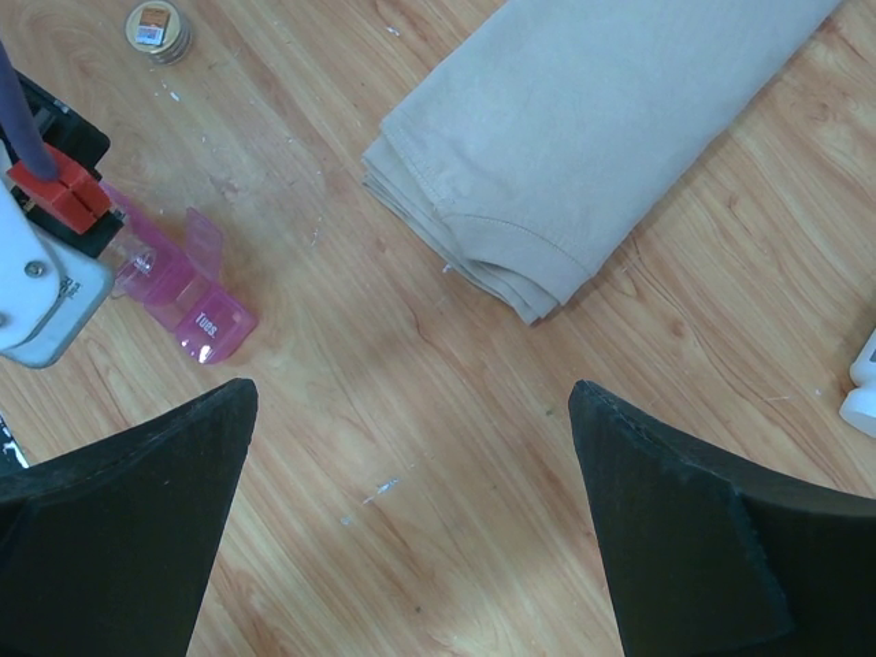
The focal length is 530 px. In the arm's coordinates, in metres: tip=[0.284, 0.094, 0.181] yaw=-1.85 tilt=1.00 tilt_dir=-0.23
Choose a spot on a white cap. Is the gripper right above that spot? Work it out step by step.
White cap: at (858, 407)
Going straight down, the gripper lands at: (441, 395)
Offset right in the picture ≈ 0.217 m
Offset up in the picture ≈ -0.004 m
Picture right, in the arm's axes = (cos(yaw), sin(yaw)) = (cos(-1.85), sin(-1.85)) = (-0.276, -0.961)
Picture up, in the arm's axes = (-sin(yaw), cos(yaw)) = (0.961, -0.276)
Move = offset right × picture right + offset up × picture up = 0.217 × (-0.276, -0.961) + (-0.004) × (0.961, -0.276) = (-0.064, -0.207) m
Target = tip + move = (0.284, 0.094) + (-0.064, -0.207) = (0.220, -0.113) m
Distance to move = √((-0.064)² + (-0.207)²) = 0.217 m
Lined up (within 0.02 m)? 0.217 ≥ 0.02, so no
